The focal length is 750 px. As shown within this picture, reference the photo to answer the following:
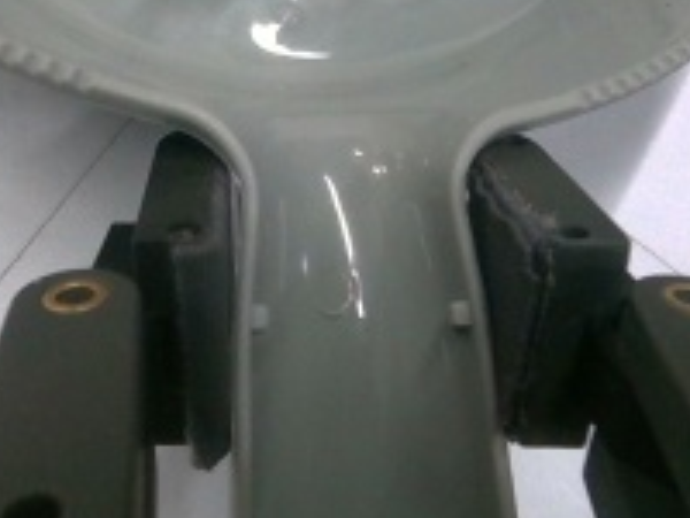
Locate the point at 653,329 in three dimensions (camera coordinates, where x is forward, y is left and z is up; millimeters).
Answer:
(76, -30, -7)

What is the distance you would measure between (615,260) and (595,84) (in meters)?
0.04

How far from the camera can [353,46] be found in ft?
0.41

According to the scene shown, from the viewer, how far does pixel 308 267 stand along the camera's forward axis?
0.312 feet

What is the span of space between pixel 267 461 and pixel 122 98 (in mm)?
47

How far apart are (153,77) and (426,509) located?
0.229ft

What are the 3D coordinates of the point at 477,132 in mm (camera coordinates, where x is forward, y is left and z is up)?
(103, -18, 17)

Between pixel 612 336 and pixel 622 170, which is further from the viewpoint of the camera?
pixel 622 170

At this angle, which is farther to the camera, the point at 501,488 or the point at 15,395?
the point at 501,488

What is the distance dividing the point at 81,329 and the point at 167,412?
1.9cm

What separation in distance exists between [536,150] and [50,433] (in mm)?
71

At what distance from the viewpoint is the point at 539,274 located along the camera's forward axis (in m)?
0.08

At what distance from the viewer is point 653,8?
0.12 metres

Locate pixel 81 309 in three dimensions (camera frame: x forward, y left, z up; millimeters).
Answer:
(74, 27, -5)

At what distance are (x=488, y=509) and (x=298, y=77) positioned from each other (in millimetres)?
70

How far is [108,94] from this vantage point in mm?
90

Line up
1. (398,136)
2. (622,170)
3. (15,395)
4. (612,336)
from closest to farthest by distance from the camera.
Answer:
(15,395) → (612,336) → (398,136) → (622,170)

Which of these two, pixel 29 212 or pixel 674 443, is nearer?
pixel 674 443

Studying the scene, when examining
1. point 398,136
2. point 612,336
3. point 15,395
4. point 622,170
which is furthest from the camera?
point 622,170

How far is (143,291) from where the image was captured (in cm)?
8.0

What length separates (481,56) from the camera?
126mm

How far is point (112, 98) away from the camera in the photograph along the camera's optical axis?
90 millimetres

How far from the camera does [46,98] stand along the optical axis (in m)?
0.12
